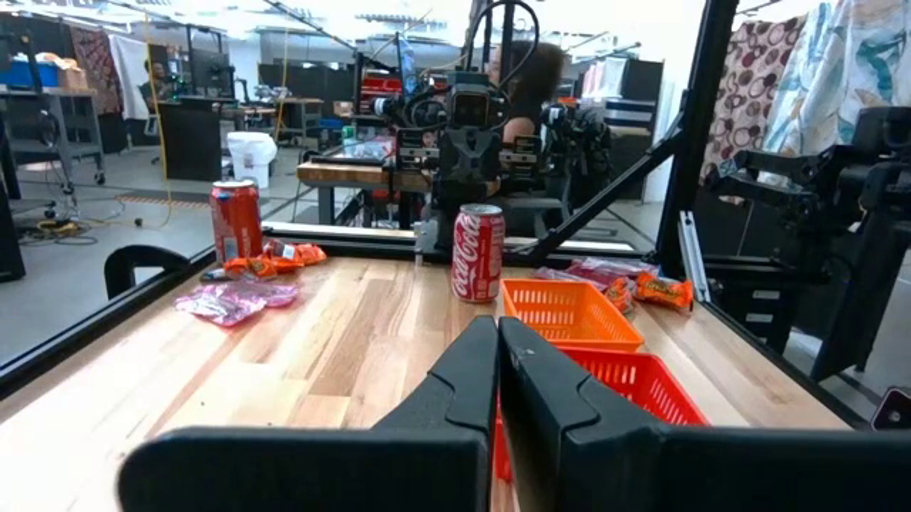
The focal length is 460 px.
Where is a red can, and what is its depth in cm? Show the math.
Location: (478, 232)
Edges: (472, 300), (482, 204)
Apparent size = sqrt((482 - 472)^2 + (300 - 204)^2) = 97 px
True size: about 12.7 cm
Depth = focal length * true size / apparent size = 460 * 12.7 / 97 = 60.2 cm
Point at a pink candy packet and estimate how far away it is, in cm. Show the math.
Location: (225, 303)
Edges: (175, 304), (285, 304)
Apparent size = 285 - 175 = 110 px
True size: about 12.8 cm
Depth = focal length * true size / apparent size = 460 * 12.8 / 110 = 53.5 cm
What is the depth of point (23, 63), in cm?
373.4
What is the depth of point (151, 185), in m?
4.931
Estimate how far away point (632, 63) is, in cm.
428.7
